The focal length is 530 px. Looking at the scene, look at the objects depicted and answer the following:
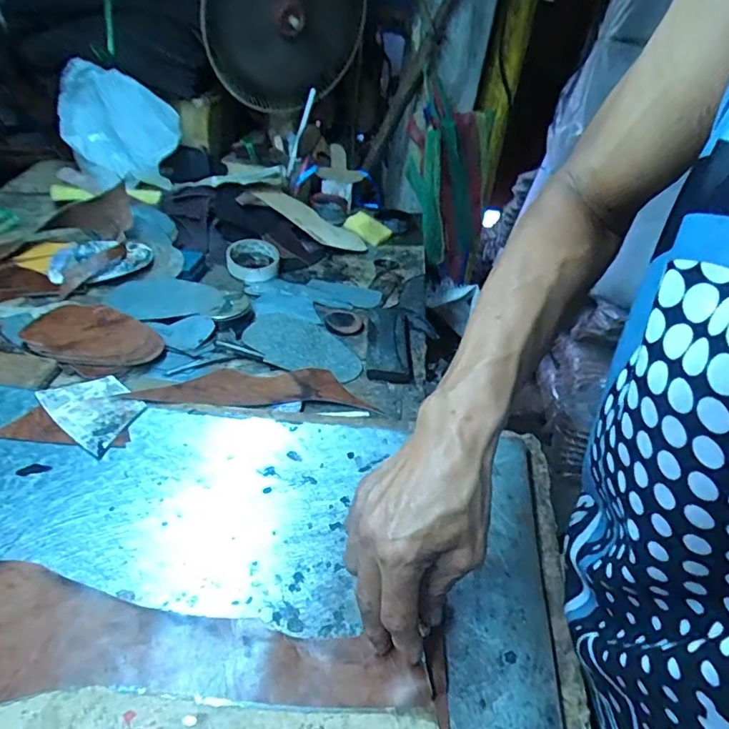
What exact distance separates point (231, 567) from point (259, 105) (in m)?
0.999

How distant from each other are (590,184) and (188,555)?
0.400 meters

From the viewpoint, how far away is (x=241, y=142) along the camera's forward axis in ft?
3.930

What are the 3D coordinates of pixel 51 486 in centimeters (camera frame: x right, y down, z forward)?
(-27.4, 10.7, 46.5)

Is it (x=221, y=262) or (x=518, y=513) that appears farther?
(x=221, y=262)

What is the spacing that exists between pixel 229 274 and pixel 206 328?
211mm

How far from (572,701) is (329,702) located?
0.156 metres

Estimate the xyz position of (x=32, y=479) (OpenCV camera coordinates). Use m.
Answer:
(-0.293, 0.102, 0.468)

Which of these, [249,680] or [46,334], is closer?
[249,680]

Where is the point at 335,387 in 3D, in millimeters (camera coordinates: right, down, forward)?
(-34, 27, 615)

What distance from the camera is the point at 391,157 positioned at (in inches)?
49.22

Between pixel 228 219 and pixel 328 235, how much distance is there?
0.181 m

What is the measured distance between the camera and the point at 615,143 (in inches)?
13.04

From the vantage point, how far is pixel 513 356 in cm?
34.5

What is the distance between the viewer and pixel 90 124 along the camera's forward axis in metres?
1.008

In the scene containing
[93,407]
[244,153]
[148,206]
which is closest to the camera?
[93,407]

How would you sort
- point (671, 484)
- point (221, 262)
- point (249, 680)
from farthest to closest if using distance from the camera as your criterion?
point (221, 262) > point (249, 680) > point (671, 484)

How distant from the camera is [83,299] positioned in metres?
0.764

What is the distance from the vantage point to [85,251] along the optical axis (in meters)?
0.807

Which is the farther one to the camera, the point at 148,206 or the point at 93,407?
the point at 148,206

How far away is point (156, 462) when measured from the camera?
491mm

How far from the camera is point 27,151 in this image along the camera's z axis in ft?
3.807

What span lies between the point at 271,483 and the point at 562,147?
1.759 metres
